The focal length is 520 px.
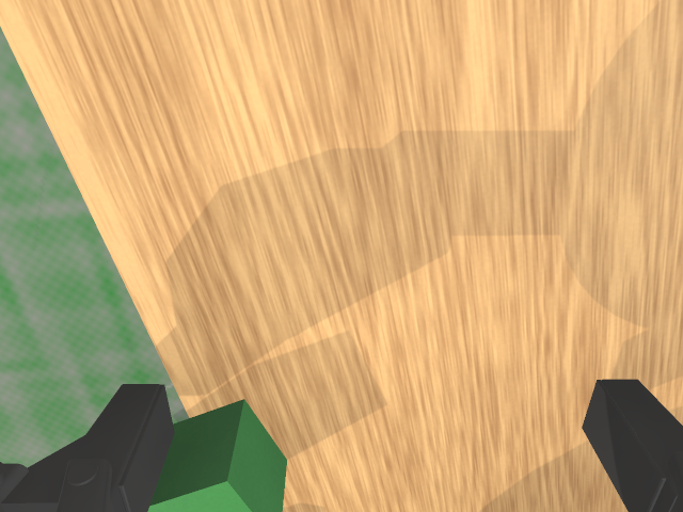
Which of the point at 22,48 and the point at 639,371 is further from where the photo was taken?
the point at 639,371

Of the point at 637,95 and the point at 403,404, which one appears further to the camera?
the point at 403,404

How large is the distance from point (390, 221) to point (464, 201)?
0.046ft

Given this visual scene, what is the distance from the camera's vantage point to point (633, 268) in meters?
0.10

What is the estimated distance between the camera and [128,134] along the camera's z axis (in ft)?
0.29

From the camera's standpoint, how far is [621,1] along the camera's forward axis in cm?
8.0

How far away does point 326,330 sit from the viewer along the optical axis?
10.8cm

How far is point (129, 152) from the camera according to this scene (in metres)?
0.09

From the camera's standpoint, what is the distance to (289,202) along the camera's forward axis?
0.09 m

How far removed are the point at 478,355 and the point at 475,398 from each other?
0.040 ft

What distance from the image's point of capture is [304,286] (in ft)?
0.34

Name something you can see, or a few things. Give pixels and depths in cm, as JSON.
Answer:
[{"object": "block", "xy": [222, 465], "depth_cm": 10.1}]

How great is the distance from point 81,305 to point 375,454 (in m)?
0.07

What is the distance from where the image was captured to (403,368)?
0.11 metres

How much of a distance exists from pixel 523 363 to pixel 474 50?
6.7 centimetres

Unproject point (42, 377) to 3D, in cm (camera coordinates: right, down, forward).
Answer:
(-6.7, 2.7, 11.5)

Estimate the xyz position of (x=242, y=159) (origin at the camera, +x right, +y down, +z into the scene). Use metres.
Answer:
(-0.017, -0.017, 0.090)

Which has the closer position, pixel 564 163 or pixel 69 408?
pixel 564 163
